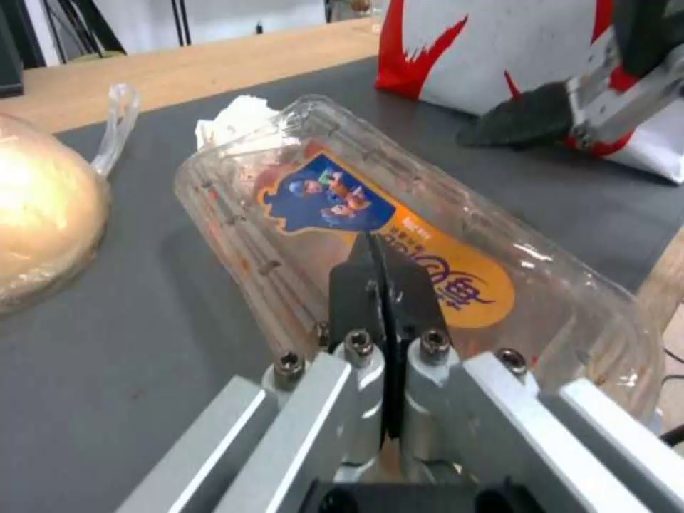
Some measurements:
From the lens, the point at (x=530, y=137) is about 185 mm away.
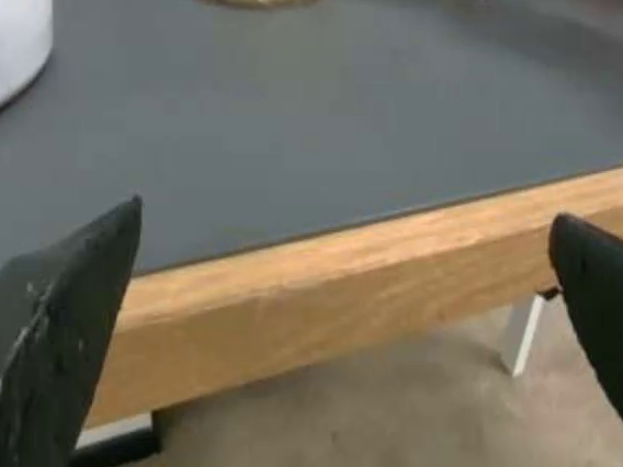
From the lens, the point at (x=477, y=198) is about 175 mm away.
